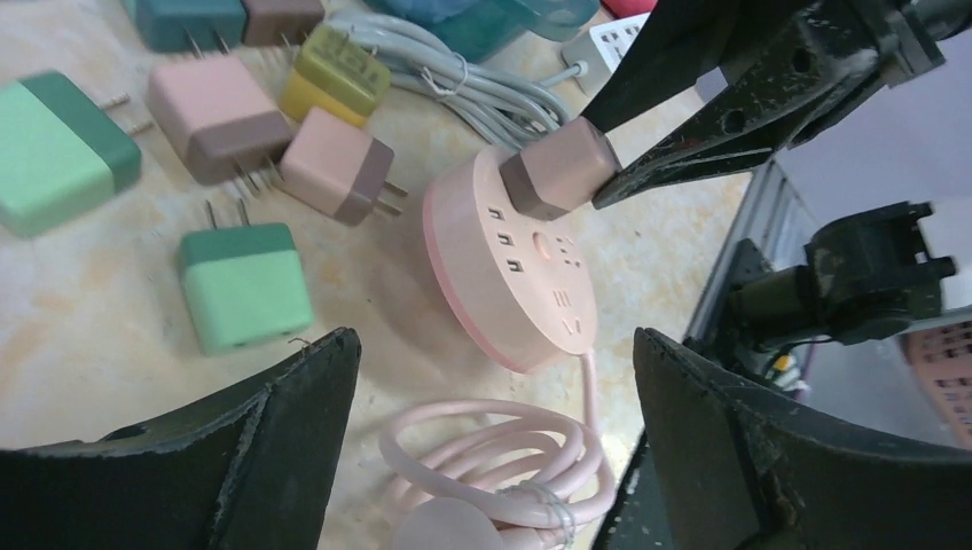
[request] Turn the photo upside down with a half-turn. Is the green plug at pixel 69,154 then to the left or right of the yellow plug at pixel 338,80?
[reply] right
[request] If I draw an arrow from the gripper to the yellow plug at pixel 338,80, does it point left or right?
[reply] left
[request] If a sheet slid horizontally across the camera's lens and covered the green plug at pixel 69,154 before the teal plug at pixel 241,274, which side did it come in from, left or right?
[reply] left
